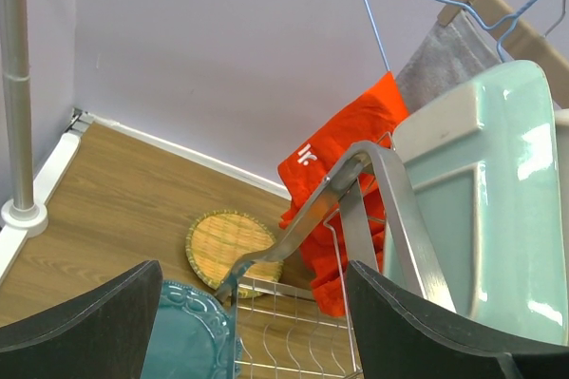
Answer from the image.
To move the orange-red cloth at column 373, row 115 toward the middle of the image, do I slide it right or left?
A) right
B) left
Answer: B
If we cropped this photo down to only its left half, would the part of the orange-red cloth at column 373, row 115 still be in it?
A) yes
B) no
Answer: B
